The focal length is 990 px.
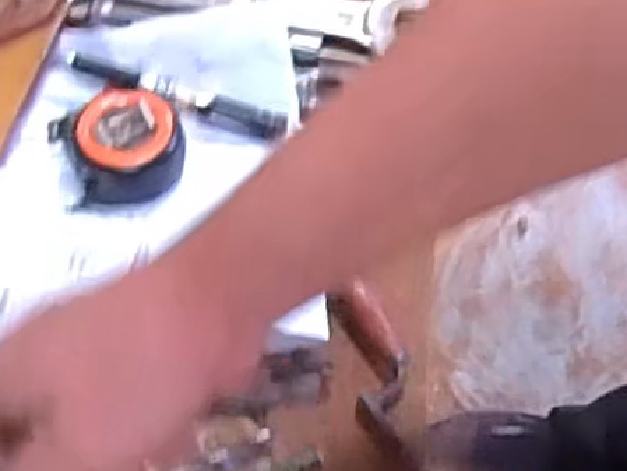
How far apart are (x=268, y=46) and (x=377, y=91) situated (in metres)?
0.264

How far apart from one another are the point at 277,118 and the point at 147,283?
227mm

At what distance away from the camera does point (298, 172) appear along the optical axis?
317 mm

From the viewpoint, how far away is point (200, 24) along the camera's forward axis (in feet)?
1.821

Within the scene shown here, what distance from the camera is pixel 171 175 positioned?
528mm

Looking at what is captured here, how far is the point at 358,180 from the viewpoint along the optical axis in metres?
0.316

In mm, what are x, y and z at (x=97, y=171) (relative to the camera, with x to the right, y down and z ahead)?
(-112, -33, 503)

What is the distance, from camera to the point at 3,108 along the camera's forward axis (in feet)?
1.763

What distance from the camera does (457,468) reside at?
116.1 cm

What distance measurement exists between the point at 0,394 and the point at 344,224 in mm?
131

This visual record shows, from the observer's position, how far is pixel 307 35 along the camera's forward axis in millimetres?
578

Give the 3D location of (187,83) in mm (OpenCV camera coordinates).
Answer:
(-69, -83, 542)

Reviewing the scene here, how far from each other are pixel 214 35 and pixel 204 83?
0.032 metres

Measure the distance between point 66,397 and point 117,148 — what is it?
219 mm

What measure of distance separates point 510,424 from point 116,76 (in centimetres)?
78.7

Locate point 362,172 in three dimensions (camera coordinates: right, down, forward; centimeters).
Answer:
(1.5, -2.0, 31.5)

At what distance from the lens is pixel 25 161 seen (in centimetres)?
53.6

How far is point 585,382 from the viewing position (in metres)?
1.227
